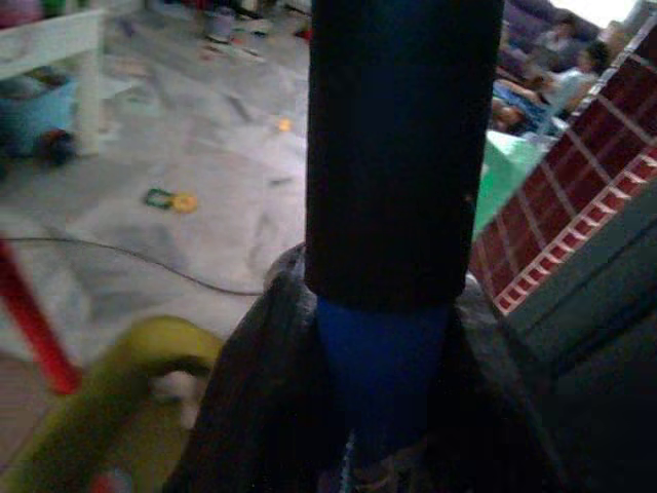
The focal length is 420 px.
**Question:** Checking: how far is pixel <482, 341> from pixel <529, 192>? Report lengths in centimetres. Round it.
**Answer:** Best guess: 58 centimetres.

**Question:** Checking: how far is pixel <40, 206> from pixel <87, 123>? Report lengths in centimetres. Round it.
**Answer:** Best guess: 28 centimetres.

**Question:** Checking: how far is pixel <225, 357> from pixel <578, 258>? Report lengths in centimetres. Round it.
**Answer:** Best guess: 50 centimetres.

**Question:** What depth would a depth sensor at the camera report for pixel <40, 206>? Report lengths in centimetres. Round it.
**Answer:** I'd estimate 103 centimetres.

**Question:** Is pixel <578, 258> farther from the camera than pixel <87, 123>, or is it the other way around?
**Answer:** Pixel <87, 123> is deeper.

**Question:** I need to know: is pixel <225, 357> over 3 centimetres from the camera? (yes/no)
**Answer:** Yes.

